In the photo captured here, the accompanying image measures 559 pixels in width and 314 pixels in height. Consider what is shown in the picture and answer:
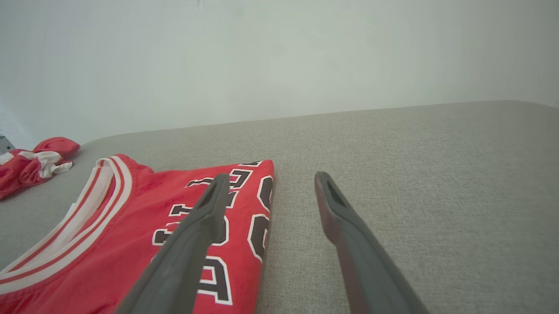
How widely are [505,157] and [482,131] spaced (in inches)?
2.48

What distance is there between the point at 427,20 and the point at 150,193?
1.910 ft

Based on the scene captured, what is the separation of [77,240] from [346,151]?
0.955ft

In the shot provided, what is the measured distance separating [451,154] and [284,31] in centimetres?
42.6

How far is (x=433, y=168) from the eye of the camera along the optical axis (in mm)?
221

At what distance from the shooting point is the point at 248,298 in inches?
5.53

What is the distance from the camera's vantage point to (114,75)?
61.5 cm

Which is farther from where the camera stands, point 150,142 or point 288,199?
point 150,142

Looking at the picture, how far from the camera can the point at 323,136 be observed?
31.5cm

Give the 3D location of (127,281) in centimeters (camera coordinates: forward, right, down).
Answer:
(15.5, -11.3, 8.1)

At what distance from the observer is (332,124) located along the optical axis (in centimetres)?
34.7

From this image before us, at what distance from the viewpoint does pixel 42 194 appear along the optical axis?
333 mm

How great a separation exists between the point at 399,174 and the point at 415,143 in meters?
0.071

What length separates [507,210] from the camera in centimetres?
16.7

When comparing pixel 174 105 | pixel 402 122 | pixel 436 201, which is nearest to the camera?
pixel 436 201

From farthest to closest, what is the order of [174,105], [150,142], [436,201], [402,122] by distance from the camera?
[174,105] → [150,142] → [402,122] → [436,201]

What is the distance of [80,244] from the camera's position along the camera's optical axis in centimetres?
18.1

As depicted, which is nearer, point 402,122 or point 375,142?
point 375,142

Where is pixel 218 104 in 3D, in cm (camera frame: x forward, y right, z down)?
(60.7, -17.4, -19.5)

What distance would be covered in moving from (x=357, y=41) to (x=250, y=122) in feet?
0.981

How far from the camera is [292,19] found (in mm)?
463

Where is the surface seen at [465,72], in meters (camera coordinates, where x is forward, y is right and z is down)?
(0.453, 0.410, -0.221)

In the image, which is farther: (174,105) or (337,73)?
(174,105)
